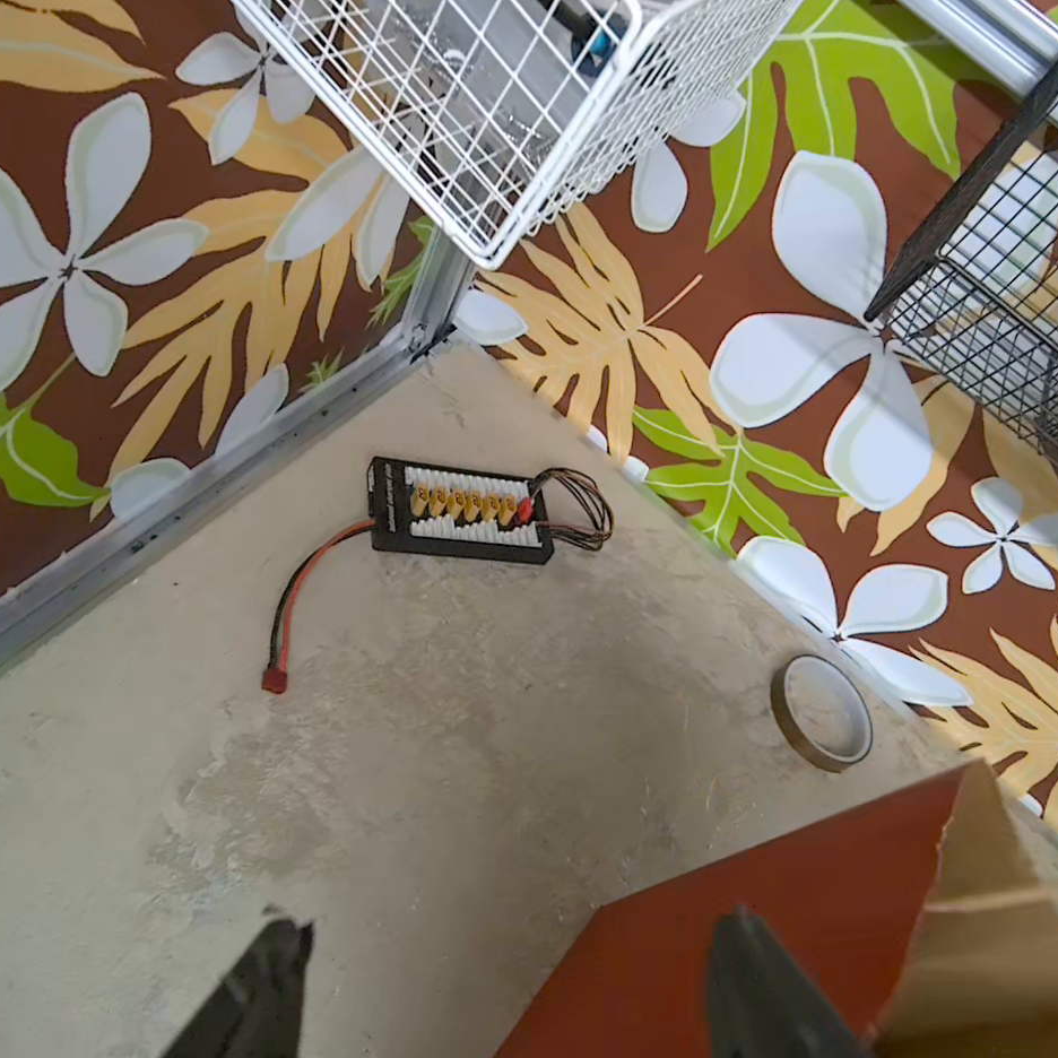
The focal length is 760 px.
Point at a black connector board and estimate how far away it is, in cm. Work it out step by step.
Position in the image: (444, 511)
Edges: (369, 502), (544, 517)
Size in pixels = √((544 - 369)² + (517 - 502)²) = 176 px
Physical size ≈ 13.5 cm
Depth = focal length · physical size / size in pixels = 760 · 13.5 / 176 = 58.3 cm
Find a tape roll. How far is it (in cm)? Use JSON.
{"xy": [814, 681], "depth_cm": 63.4}
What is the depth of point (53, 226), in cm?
31.2
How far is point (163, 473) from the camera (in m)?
0.525
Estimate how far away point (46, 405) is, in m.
0.379
